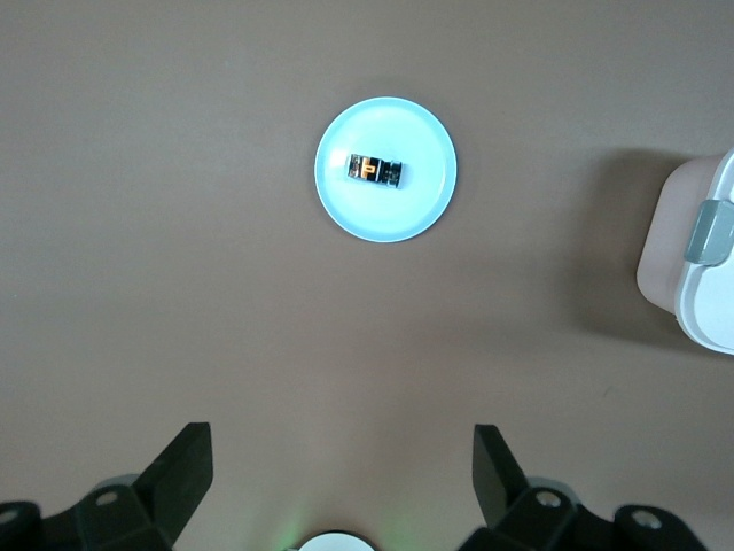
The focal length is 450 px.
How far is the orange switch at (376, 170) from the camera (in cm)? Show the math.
Real size ≈ 6.6 cm
Edge pixels: (349, 165), (400, 175)
Apparent size = √((400 − 349)² + (175 − 165)²) = 52 px
Distance = focal length × real size / apparent size = 450 × 6.6 / 52 = 57.1 cm
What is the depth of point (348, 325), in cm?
64.1
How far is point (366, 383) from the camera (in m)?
0.657
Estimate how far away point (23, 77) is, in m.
0.597
